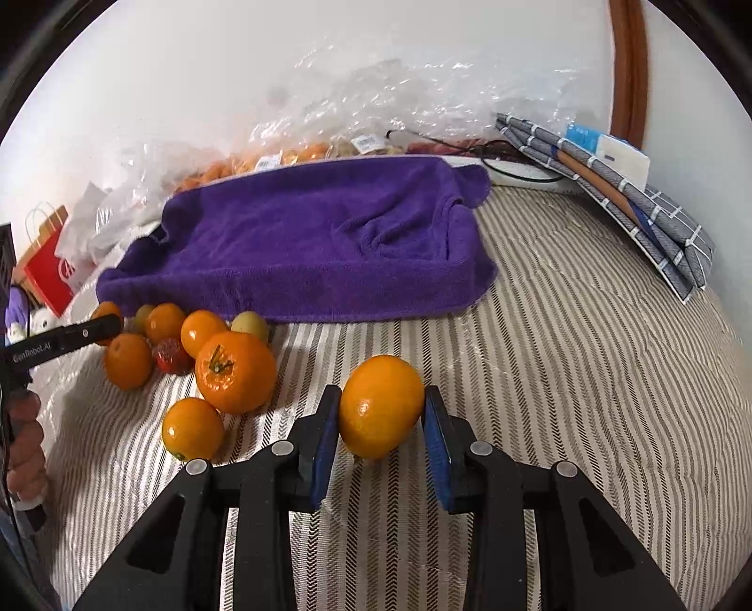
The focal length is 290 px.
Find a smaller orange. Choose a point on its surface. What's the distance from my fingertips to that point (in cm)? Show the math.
Where the fingertips would meet: pixel (383, 399), depth ≈ 12.9 cm
Smaller orange: pixel (382, 404), depth ≈ 9.9 cm
Forward = object depth − fingertip depth = 9.9 − 12.9 = -3.0 cm
Right of the fingertips ≈ -0.1 cm
Down from the fingertips ≈ -0.7 cm
Distance = √(forward² + right² + down²) = √((-3.0)² + (-0.1)² + (-0.7)²) = 3.1 cm
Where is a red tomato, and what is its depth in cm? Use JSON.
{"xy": [172, 355], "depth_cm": 14.6}
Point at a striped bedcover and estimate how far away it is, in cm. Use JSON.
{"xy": [588, 353], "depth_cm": 14.2}
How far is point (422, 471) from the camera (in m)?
0.112
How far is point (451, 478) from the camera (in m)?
0.066
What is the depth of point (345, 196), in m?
0.288
